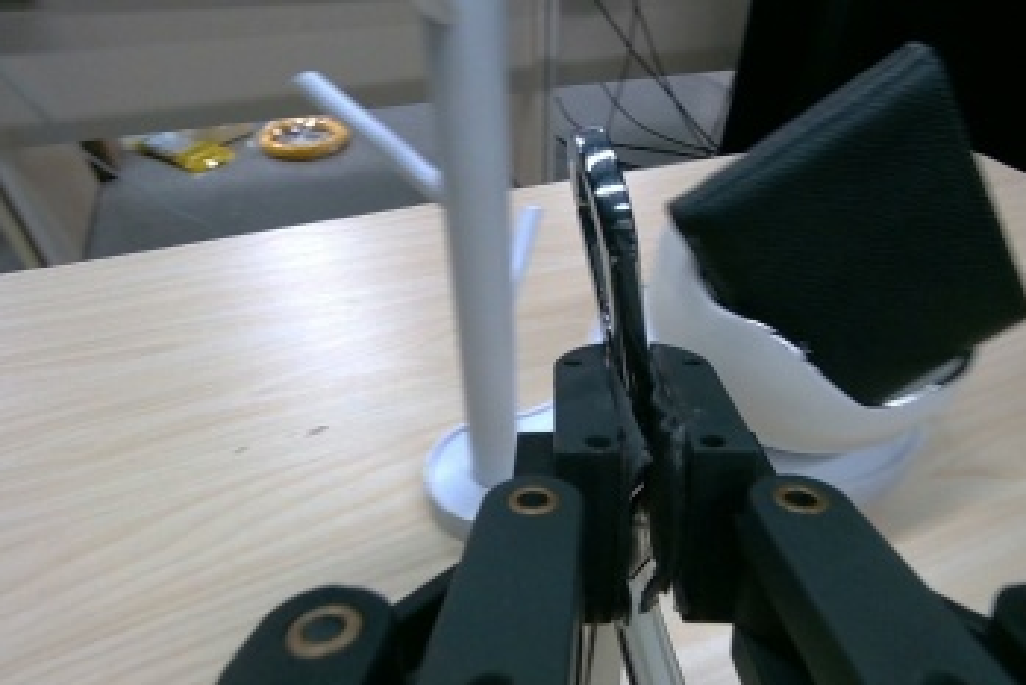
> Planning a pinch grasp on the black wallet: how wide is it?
91 mm
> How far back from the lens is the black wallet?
222 mm
